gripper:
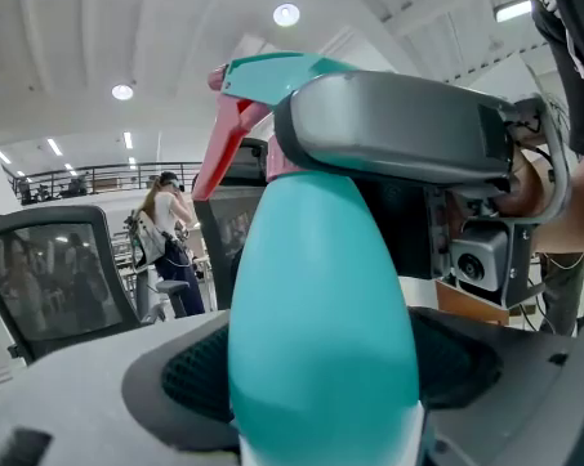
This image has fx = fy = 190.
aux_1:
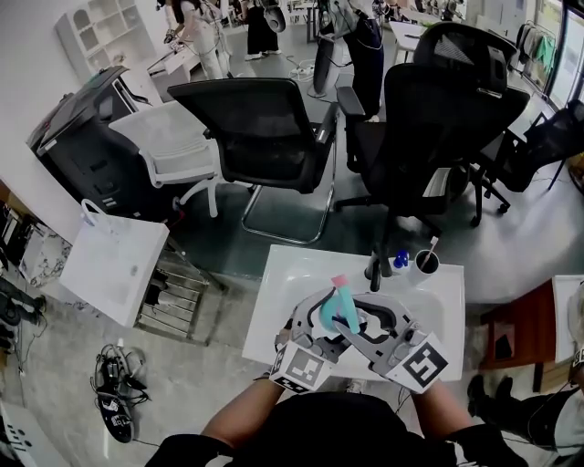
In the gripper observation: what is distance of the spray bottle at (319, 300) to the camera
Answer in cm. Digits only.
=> 7.3
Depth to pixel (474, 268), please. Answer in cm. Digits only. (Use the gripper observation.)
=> 8.1
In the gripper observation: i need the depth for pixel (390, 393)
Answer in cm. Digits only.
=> 6.0
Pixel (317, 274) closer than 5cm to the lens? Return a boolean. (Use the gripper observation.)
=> false
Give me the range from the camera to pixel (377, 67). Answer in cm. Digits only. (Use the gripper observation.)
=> 285.5
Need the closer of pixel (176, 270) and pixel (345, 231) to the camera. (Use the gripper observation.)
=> pixel (345, 231)
